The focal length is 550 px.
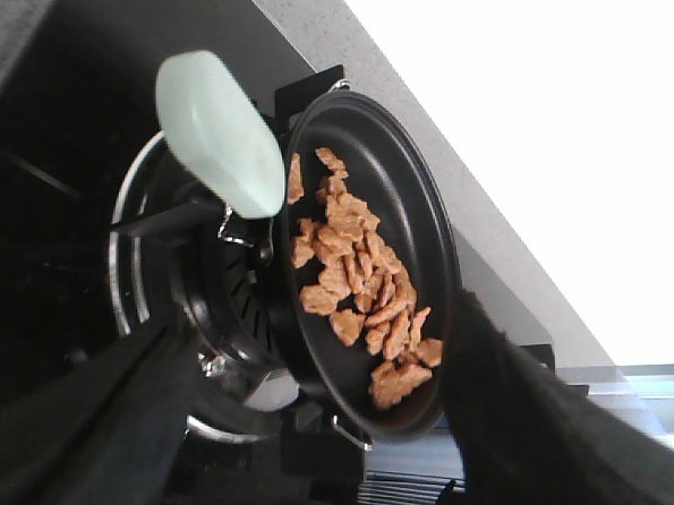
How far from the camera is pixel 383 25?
1.586 ft

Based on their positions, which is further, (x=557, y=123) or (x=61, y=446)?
(x=557, y=123)

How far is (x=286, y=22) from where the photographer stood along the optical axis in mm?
387

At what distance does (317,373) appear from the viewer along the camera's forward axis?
20.7 centimetres

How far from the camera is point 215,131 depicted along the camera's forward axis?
0.459 feet

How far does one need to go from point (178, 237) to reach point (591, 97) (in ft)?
1.432

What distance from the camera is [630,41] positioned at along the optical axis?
456mm

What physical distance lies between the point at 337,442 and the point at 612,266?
0.703 metres

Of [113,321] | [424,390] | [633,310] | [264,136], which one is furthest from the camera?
[633,310]

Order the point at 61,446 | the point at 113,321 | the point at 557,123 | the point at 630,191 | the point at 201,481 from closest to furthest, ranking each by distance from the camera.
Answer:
1. the point at 61,446
2. the point at 113,321
3. the point at 201,481
4. the point at 557,123
5. the point at 630,191

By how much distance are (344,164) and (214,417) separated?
14.3cm

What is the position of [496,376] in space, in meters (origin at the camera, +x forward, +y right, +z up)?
(0.094, 0.027, -0.021)

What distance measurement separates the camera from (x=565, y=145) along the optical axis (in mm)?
586

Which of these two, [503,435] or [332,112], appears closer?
[503,435]

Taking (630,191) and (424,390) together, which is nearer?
(424,390)

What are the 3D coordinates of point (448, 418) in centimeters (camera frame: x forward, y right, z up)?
(11.3, 2.2, -3.3)

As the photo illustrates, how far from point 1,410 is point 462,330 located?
77 mm

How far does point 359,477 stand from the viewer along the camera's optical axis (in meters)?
0.231

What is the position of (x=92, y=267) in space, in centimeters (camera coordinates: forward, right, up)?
(23.8, -10.4, -0.6)

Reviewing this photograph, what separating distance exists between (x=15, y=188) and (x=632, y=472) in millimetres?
225

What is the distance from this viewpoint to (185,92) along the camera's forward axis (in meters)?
0.129

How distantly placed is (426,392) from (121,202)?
0.175 meters

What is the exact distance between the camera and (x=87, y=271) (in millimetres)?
235
